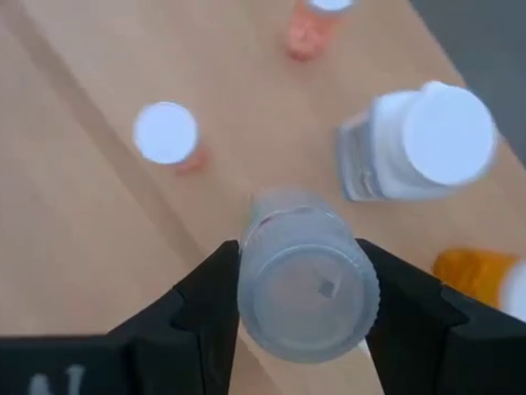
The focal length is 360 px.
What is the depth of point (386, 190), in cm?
16.5
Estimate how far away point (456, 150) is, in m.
0.139
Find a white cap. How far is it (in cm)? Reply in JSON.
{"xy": [167, 133], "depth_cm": 14.8}
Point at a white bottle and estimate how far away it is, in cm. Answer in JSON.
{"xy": [416, 146], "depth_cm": 14.0}
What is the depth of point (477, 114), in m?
0.140
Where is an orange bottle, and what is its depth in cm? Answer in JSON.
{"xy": [307, 22], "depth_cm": 17.8}
